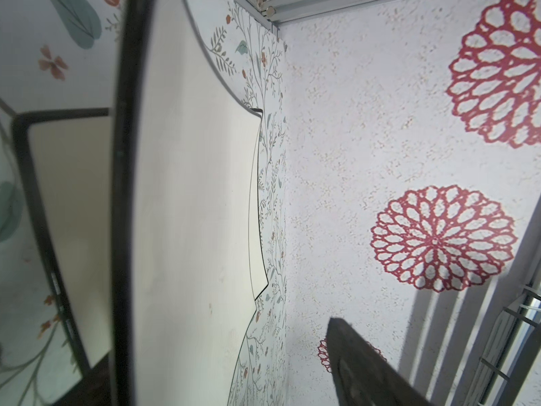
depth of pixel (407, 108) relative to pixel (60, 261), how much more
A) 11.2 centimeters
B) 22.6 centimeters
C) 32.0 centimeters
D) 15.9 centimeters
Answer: C) 32.0 centimeters
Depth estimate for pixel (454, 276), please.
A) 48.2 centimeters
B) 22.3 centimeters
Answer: A) 48.2 centimeters
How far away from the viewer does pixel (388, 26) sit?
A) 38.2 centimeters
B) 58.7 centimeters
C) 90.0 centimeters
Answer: A) 38.2 centimeters
